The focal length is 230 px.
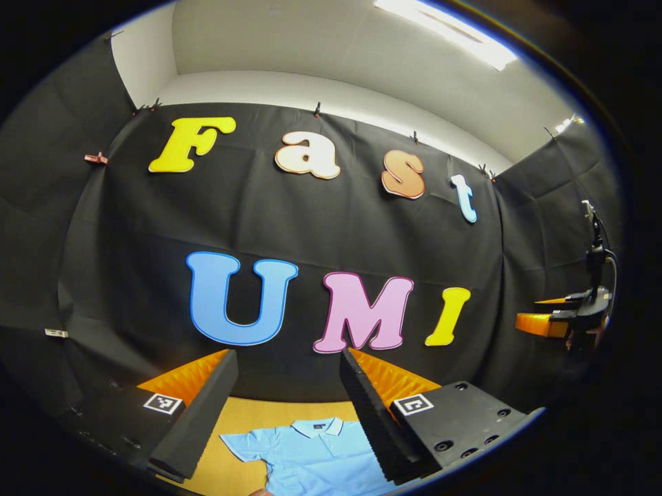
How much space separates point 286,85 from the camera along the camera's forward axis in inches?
44.24

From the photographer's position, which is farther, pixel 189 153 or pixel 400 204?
pixel 400 204

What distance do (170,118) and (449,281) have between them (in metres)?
1.393

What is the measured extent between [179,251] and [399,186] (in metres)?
0.824

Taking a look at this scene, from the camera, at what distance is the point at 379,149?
862mm

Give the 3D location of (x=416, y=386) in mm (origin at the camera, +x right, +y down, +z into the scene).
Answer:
(50, 82, 91)

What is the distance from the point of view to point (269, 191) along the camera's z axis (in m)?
0.666

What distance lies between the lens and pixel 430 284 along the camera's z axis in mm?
797

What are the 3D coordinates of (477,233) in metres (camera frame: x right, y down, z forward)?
(0.712, -0.083, 0.896)

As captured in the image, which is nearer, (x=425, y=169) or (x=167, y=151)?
(x=167, y=151)

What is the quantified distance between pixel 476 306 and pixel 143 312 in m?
1.361

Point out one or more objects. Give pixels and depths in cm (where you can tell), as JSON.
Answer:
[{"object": "black cloth wall", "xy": [292, 235], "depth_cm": 66.6}, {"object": "light blue polo shirt", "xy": [309, 454]}, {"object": "wooden table", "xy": [246, 413], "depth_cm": 53.1}]

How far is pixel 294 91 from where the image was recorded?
1.135 m

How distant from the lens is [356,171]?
0.801 m

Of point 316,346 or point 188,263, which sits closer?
point 188,263

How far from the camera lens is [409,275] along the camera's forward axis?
774 mm

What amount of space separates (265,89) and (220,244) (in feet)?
4.112

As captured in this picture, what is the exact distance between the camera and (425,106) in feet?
5.355
